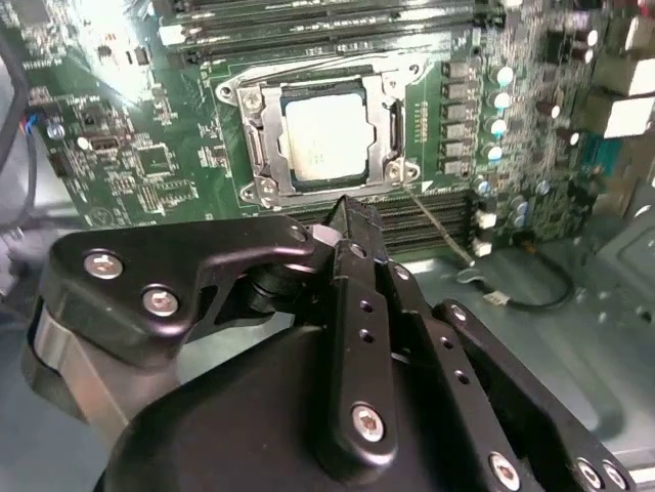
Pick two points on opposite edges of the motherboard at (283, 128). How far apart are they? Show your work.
Actual size: about 30.5 cm
Edges: (38, 128), (646, 128)
Size in pixels = 646 - 38 = 608 px
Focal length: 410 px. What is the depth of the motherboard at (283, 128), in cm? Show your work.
Distance = focal length * actual size / size in pixels = 410 * 30.5 / 608 = 20.6 cm
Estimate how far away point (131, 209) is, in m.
0.230
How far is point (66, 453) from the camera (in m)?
0.176
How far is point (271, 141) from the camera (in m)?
0.210
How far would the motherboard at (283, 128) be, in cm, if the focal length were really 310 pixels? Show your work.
Distance = focal length * actual size / size in pixels = 310 * 30.5 / 608 = 15.6 cm
